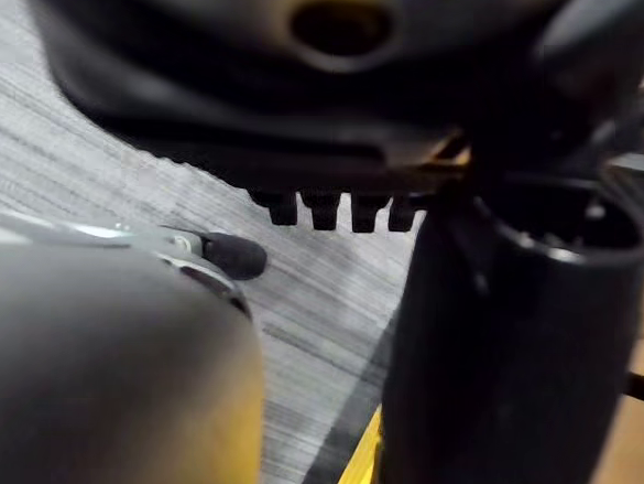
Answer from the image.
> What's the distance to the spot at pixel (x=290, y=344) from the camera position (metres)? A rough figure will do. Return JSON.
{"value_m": 0.58}
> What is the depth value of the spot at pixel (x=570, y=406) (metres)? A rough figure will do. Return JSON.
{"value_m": 0.04}
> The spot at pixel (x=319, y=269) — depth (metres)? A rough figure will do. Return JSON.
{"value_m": 0.58}
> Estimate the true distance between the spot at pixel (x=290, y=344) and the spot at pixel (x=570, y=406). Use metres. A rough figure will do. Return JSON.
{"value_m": 0.57}
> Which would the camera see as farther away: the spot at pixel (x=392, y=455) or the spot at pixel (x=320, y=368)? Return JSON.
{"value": "spot at pixel (x=320, y=368)"}
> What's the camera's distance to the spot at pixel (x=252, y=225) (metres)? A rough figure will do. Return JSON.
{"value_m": 0.56}
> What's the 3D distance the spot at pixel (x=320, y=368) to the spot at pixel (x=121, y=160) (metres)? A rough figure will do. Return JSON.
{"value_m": 0.47}
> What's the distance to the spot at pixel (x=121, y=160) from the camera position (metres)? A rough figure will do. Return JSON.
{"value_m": 0.53}
